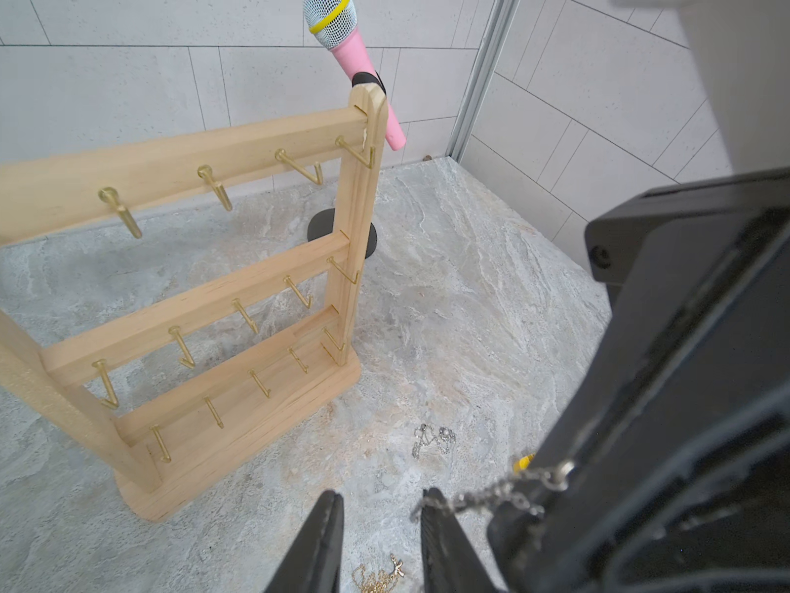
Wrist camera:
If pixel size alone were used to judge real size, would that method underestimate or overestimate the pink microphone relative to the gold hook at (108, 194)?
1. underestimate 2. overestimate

1

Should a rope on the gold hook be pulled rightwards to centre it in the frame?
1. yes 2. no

1

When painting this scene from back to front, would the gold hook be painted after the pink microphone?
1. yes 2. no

1

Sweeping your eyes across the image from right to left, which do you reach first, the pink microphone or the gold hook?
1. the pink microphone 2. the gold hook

1

